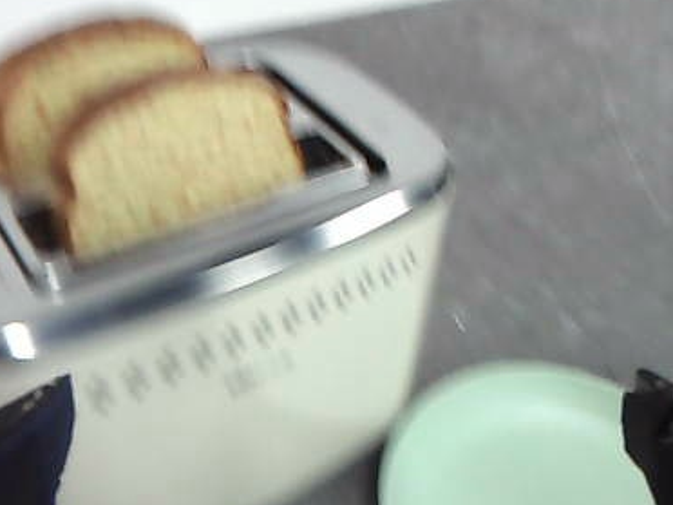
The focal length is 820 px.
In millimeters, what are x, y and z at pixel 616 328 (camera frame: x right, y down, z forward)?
(196, 53, 575)

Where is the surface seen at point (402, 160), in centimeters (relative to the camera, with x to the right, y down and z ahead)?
(3.0, -4.3, 37.6)

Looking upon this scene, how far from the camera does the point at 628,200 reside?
0.703m

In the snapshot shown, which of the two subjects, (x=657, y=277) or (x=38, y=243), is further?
(x=657, y=277)

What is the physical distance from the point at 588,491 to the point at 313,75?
278mm

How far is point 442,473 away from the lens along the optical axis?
46.5 cm

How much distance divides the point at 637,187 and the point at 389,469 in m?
0.401

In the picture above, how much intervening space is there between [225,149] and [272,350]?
86mm

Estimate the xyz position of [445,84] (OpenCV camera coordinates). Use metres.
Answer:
(0.112, -0.172, 0.832)

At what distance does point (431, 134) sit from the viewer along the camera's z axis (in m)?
0.399

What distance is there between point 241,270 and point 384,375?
14.0 centimetres

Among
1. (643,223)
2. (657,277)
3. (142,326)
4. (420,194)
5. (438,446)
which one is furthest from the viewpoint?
(643,223)

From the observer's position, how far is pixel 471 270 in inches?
23.94

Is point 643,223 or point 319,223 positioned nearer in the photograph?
point 319,223

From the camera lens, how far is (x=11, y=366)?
0.275 metres

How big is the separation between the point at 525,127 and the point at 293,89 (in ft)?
1.364

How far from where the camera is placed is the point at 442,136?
75.4 centimetres

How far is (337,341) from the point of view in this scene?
1.227 ft

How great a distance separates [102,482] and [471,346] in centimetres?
28.6

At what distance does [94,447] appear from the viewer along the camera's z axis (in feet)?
1.041

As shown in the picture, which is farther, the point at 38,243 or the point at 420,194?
the point at 420,194

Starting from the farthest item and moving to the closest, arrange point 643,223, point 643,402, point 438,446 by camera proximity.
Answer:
point 643,223 > point 438,446 > point 643,402

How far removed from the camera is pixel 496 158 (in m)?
0.734
